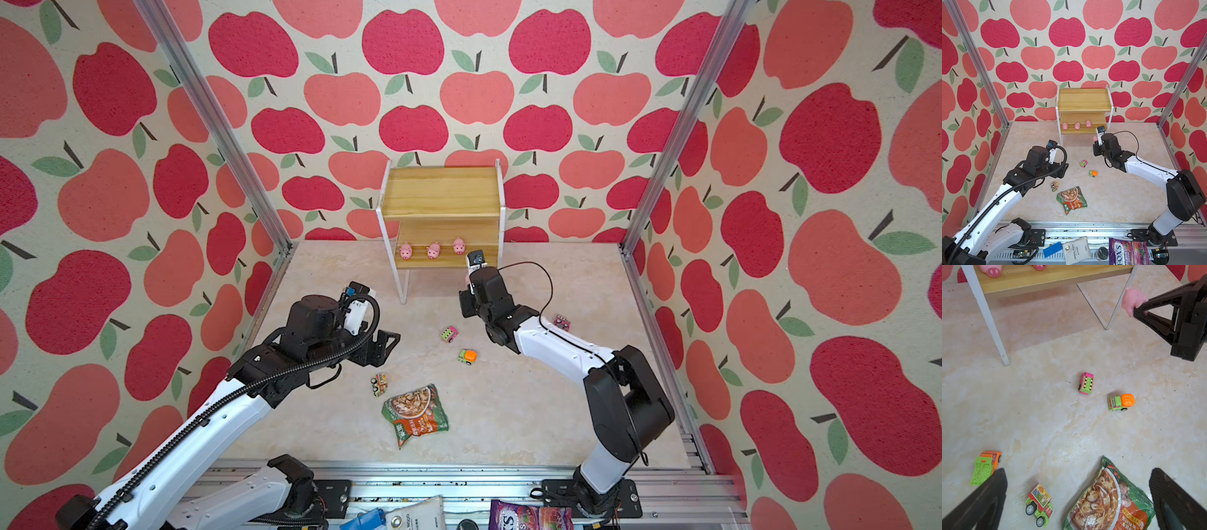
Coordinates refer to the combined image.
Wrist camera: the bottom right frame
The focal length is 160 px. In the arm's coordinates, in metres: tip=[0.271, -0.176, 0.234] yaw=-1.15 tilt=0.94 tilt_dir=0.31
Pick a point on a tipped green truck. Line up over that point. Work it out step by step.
Tipped green truck: pixel (1039, 504)
Going straight down, the gripper lands at: (1058, 472)
Error right in the picture: about -0.029 m
Error up in the picture: about -0.040 m
Picture right, in the arm's axes = (cos(yaw), sin(yaw)) = (cos(-1.15), sin(-1.15)) = (0.408, -0.913)
Picture up, in the arm's axes = (-sin(yaw), cos(yaw)) = (0.913, 0.408)
Move = error right * picture right + error up * picture up = -0.029 * (0.408, -0.913) + (-0.040) * (0.913, 0.408) = (-0.048, 0.010) m
Target = tip + move = (0.271, -0.176) + (-0.048, 0.010) = (0.223, -0.166) m
Length of the move = sqrt((-0.048)^2 + 0.010^2) = 0.049 m
Lined up before moving (within 0.02 m)? 0.049 >= 0.02, so no
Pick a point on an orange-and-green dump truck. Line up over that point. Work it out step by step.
Orange-and-green dump truck: pixel (985, 467)
Going straight down, the gripper lands at: (1058, 472)
Error right in the picture: about -0.115 m
Error up in the picture: about 0.009 m
Picture right, in the arm's axes = (cos(yaw), sin(yaw)) = (cos(-1.15), sin(-1.15)) = (0.408, -0.913)
Picture up, in the arm's axes = (-sin(yaw), cos(yaw)) = (0.913, 0.408)
Move = error right * picture right + error up * picture up = -0.115 * (0.408, -0.913) + 0.009 * (0.913, 0.408) = (-0.039, 0.109) m
Target = tip + move = (0.271, -0.176) + (-0.039, 0.109) = (0.232, -0.067) m
Length of the move = sqrt((-0.039)^2 + 0.109^2) = 0.116 m
Lined up before moving (within 0.02 m)? 0.116 >= 0.02, so no
